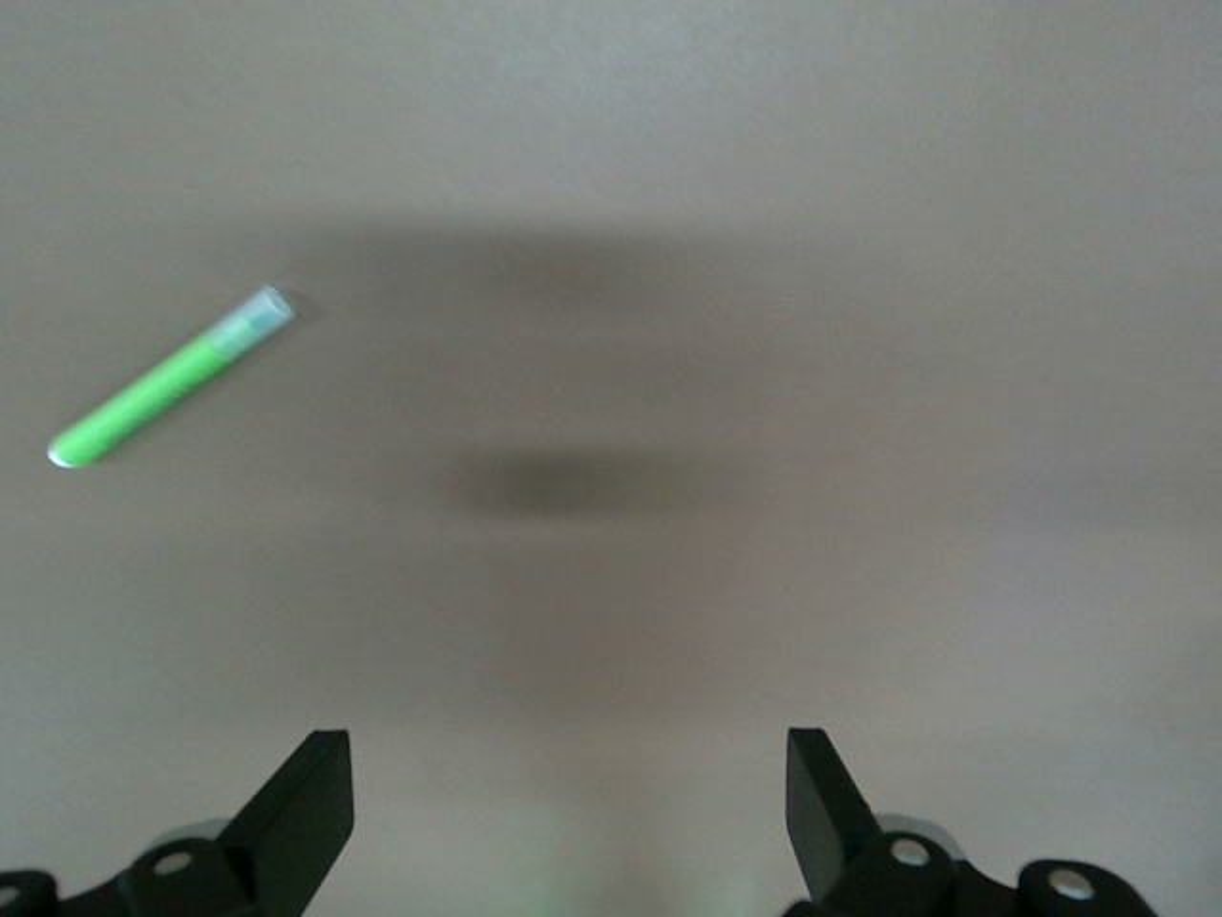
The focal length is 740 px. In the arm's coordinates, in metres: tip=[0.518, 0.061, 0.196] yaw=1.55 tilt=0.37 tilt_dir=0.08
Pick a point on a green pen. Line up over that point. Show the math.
Green pen: pixel (264, 314)
Where the gripper would land: (575, 409)
Offset right in the picture ≈ -0.131 m
Offset up in the picture ≈ 0.050 m
Picture right, in the arm's axes = (cos(yaw), sin(yaw)) = (cos(1.55), sin(1.55)) = (0.021, 1.000)
Picture up, in the arm's axes = (-sin(yaw), cos(yaw)) = (-1.000, 0.021)
Move = offset right × picture right + offset up × picture up = -0.131 × (0.021, 1.000) + 0.050 × (-1.000, 0.021) = (-0.053, -0.130) m
Target = tip + move = (0.518, 0.061) + (-0.053, -0.130) = (0.465, -0.069) m
Distance to move = √((-0.053)² + (-0.130)²) = 0.140 m
Already lined up (within 0.02 m)? 0.140 ≥ 0.02, so no
